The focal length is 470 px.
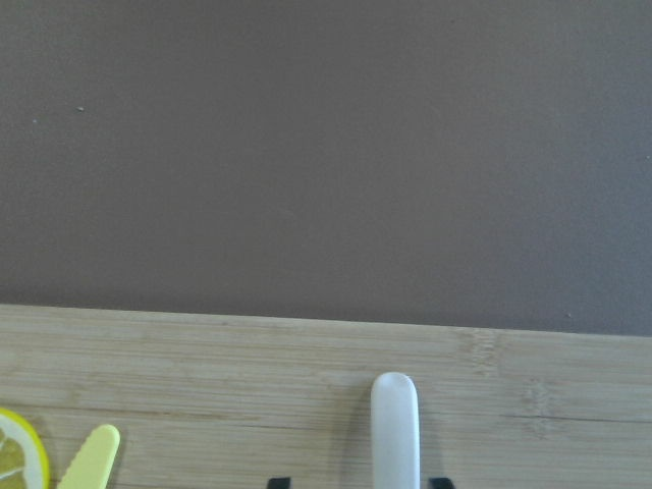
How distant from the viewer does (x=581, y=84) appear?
0.249 m

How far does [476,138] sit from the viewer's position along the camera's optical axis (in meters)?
0.237

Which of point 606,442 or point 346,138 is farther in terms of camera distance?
point 346,138

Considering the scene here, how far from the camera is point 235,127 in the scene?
0.232 m

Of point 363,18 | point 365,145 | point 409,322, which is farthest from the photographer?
point 363,18

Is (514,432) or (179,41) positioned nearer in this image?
(514,432)

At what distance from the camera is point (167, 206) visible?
0.219m

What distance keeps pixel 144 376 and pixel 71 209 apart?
3.47 inches

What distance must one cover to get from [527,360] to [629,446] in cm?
5.0

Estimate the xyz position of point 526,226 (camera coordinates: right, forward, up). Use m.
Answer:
(0.094, 0.224, 0.010)

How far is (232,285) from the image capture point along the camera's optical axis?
0.210m

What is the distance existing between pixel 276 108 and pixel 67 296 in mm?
130

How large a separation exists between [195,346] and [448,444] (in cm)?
10.5

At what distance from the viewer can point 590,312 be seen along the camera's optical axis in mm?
214

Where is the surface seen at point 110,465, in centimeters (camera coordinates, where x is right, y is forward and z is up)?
(-7.8, 17.1, -7.9)

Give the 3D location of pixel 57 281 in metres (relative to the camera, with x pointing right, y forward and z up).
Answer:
(-0.117, 0.207, -0.015)

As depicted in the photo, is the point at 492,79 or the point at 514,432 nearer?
the point at 514,432

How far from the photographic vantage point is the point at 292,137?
0.232 m

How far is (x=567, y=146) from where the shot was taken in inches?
9.36

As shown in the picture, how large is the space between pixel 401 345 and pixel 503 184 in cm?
9.7

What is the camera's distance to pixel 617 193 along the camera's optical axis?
0.232 meters

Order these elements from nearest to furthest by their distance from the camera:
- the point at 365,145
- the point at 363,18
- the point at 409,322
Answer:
the point at 409,322 → the point at 365,145 → the point at 363,18

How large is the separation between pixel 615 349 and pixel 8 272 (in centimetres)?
26.1
